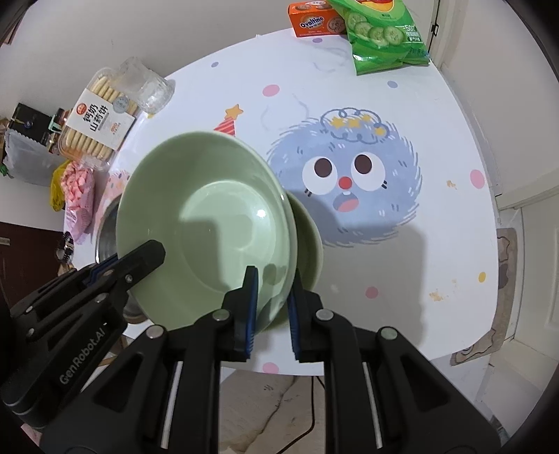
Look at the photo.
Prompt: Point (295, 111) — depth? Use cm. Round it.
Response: 25 centimeters

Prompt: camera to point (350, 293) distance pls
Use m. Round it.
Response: 0.20 meters

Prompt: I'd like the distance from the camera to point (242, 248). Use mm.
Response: 147 millimeters

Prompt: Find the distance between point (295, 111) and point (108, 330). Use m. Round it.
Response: 0.28 meters

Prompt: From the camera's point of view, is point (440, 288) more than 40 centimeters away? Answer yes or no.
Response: no

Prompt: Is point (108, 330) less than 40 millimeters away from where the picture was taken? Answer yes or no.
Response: no

